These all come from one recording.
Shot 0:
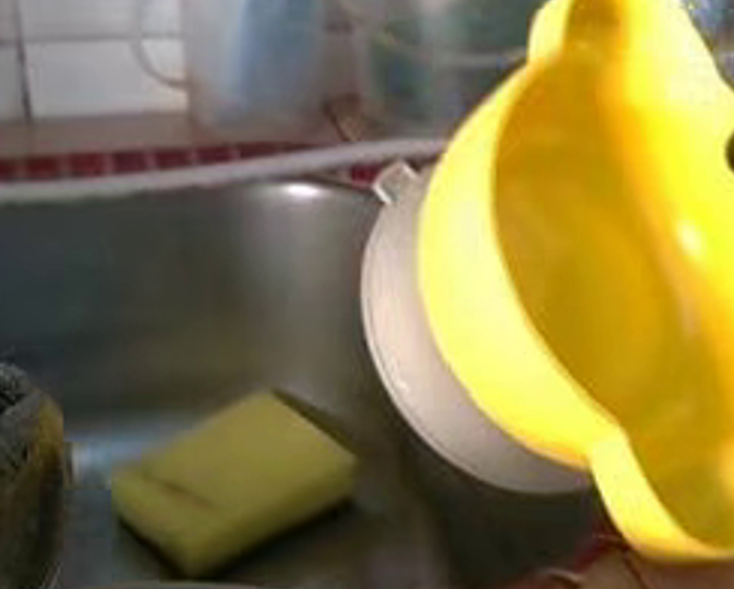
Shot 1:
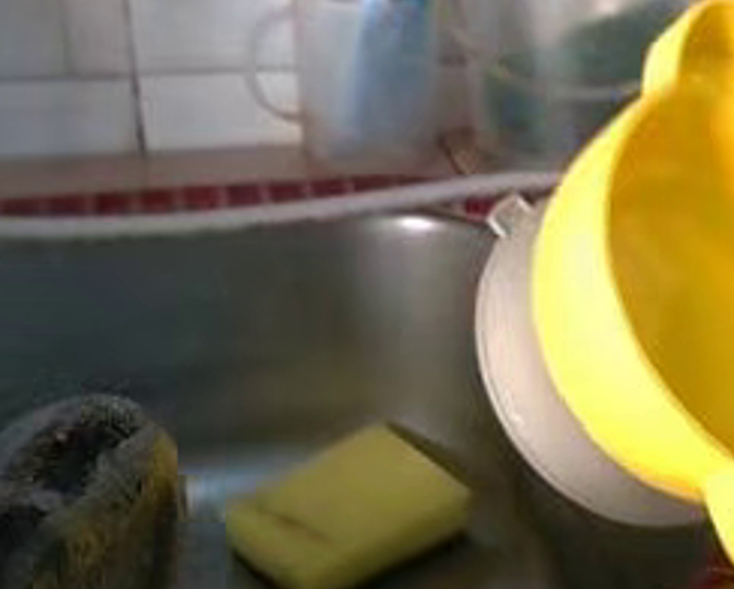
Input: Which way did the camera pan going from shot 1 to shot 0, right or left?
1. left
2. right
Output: 2.
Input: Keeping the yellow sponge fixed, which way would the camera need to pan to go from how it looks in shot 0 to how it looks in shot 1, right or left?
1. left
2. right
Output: 1.
